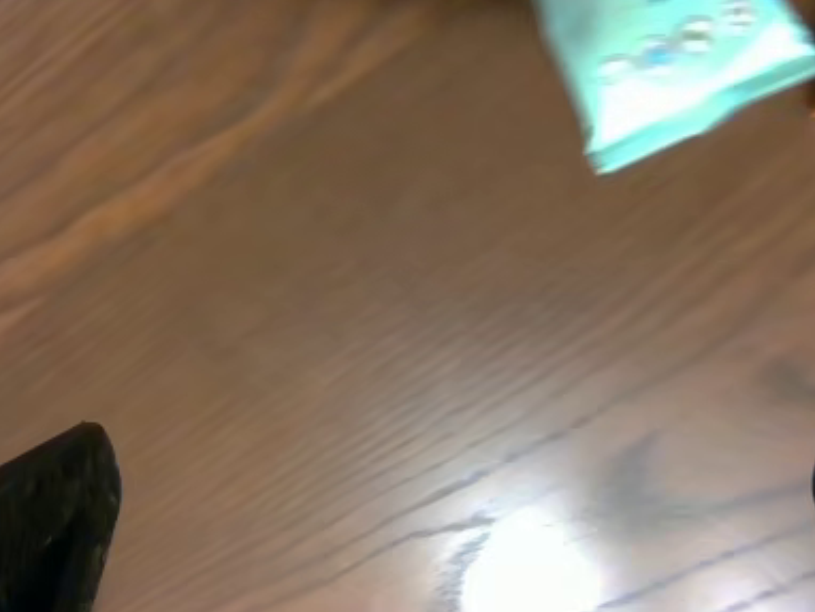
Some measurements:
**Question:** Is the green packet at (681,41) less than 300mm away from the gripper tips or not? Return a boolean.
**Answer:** true

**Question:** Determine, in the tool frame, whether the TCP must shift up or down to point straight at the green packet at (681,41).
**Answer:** up

